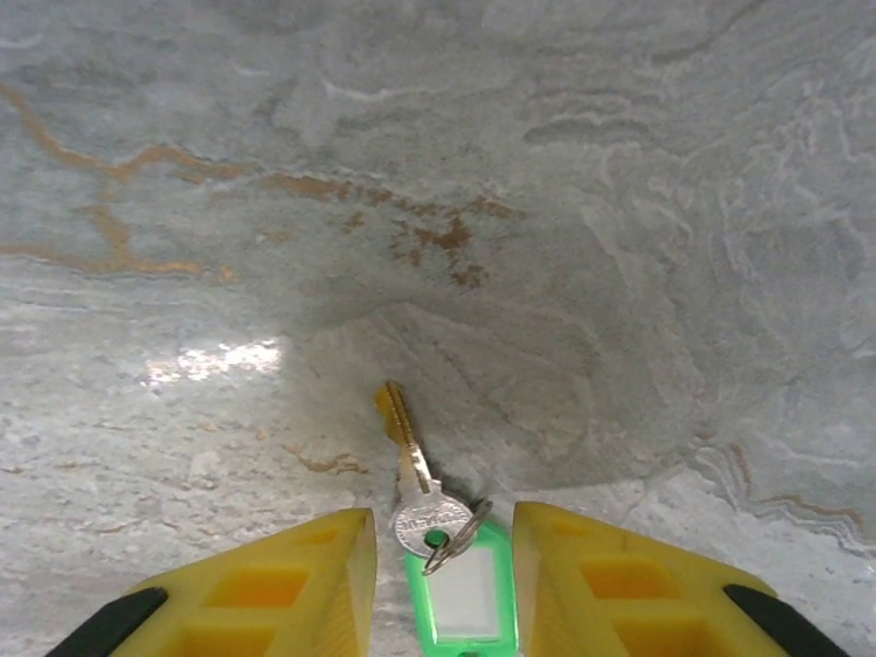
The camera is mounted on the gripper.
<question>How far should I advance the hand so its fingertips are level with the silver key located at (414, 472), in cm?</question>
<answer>0.9 cm</answer>
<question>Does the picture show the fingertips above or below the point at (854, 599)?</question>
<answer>Above</answer>
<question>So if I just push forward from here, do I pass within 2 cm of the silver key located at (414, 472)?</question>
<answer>Yep</answer>
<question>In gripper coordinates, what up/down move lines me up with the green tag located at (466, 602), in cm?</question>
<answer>Down 3.1 cm</answer>
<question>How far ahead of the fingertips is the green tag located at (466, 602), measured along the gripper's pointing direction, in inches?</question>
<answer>0.4 in</answer>
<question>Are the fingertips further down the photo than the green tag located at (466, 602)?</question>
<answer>Nope</answer>
